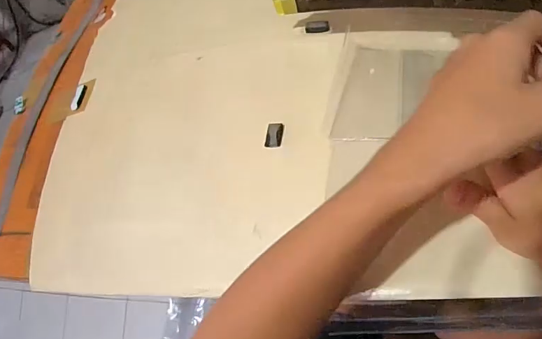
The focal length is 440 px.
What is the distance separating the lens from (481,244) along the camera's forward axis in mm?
291

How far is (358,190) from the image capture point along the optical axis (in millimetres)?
229

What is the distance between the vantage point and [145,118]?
0.458 metres

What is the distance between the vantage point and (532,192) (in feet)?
0.842

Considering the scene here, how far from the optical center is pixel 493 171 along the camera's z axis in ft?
0.929

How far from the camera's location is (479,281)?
0.905 feet
